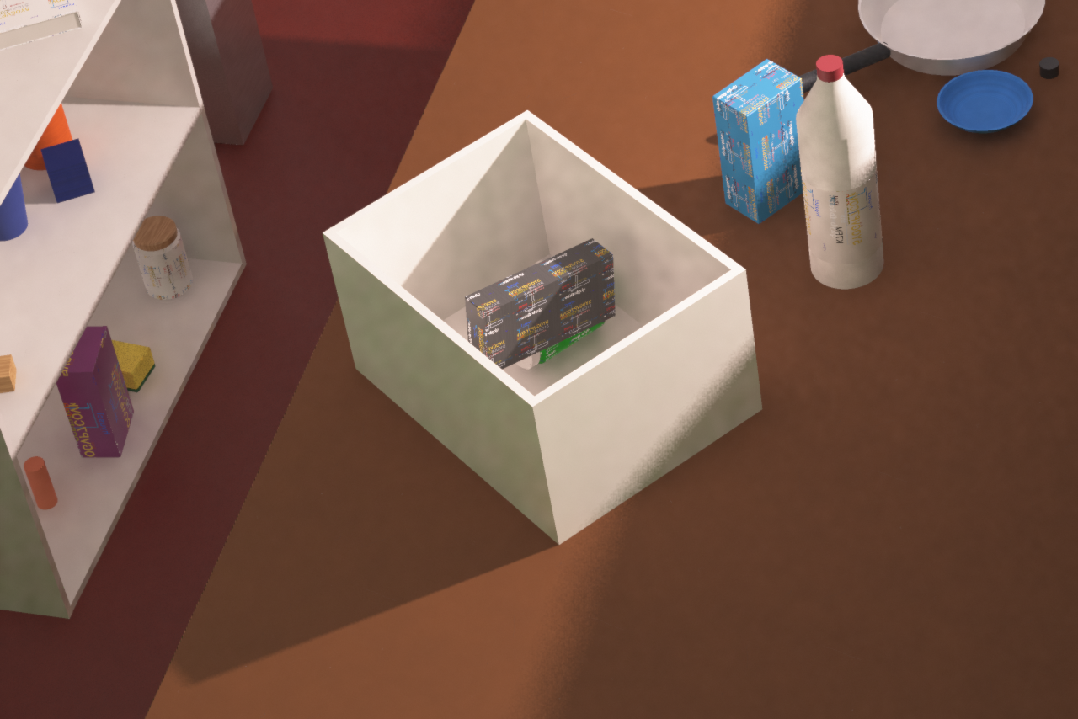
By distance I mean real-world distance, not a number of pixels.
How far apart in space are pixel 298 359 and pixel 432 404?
115.4 cm

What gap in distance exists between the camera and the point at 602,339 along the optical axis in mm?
3692

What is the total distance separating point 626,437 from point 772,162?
494 millimetres

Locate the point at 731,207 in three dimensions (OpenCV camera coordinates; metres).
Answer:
(0.238, -0.188, 3.836)

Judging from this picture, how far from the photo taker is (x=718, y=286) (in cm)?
341.2

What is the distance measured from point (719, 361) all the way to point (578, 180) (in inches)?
12.05

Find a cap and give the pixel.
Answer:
(1048, 68)

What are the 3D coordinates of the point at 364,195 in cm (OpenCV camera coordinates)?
(-27.9, -26.1, 494.7)

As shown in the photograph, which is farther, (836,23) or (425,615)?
(836,23)

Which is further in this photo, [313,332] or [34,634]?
[313,332]

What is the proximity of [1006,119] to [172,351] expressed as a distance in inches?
57.16

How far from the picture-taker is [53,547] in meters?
4.46

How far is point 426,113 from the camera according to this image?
4049 millimetres

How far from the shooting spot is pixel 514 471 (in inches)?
136.20

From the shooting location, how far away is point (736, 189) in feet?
12.47

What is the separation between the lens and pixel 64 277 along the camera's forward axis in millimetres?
4393

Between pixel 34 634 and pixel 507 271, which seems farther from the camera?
pixel 34 634

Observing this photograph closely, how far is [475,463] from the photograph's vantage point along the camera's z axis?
3551 mm
